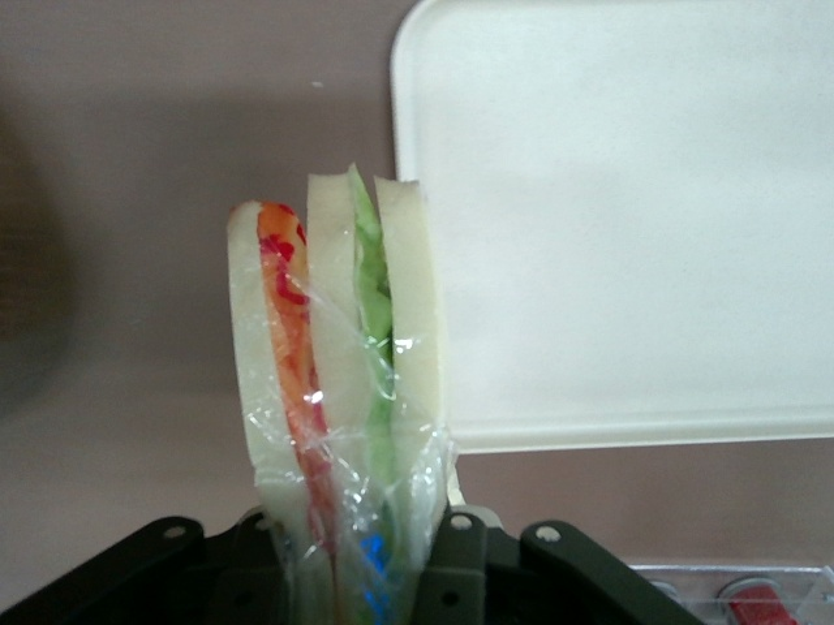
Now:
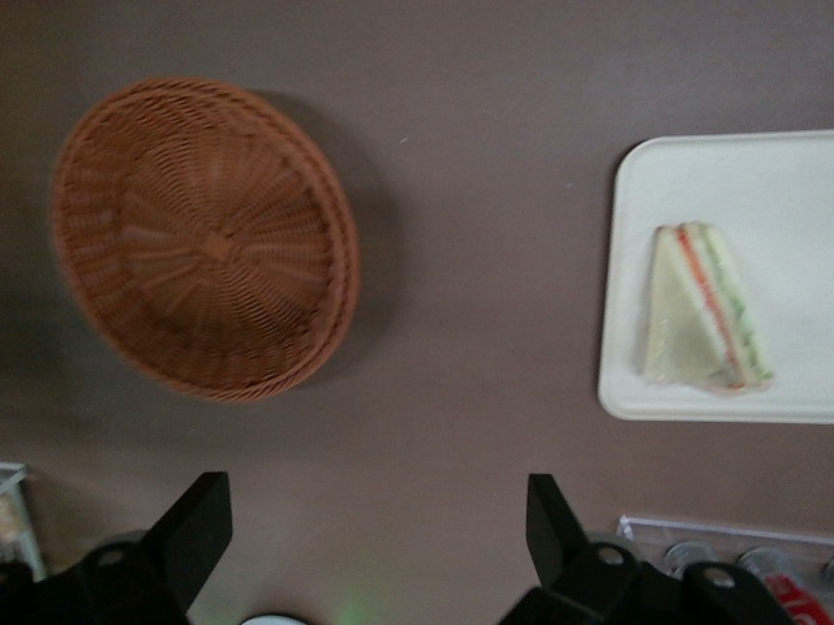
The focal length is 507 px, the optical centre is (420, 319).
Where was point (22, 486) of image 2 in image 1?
out of view
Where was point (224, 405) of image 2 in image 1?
out of view
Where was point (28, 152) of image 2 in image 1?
out of view
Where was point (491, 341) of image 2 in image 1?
hidden
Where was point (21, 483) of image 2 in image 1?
out of view
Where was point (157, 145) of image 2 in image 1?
out of view
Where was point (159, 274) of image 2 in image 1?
out of view
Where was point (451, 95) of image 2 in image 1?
out of view
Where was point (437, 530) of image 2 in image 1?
hidden
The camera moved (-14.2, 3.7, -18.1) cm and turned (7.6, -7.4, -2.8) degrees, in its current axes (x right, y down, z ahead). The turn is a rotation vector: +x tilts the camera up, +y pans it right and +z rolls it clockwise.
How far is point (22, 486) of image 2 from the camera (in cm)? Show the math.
Match in image 1: out of view, so can't triangulate
Estimated depth ≈ 64.5 cm
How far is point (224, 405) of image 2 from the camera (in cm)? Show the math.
Match in image 1: out of view, so can't triangulate
Estimated depth ≈ 56.8 cm
